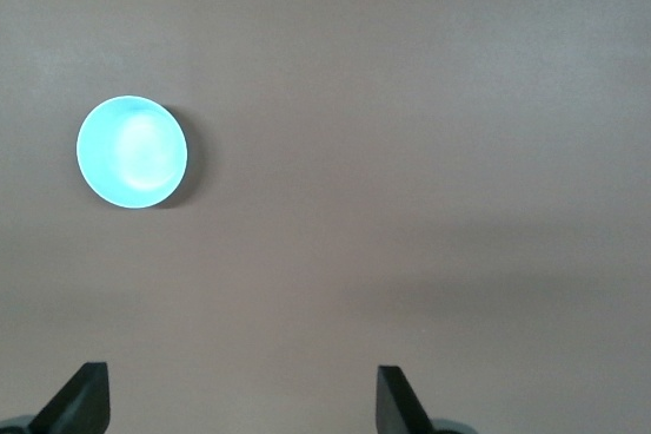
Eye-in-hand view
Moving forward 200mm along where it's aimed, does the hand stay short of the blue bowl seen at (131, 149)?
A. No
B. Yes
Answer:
B.
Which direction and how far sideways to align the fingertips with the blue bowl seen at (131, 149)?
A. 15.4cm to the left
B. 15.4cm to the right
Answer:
A.
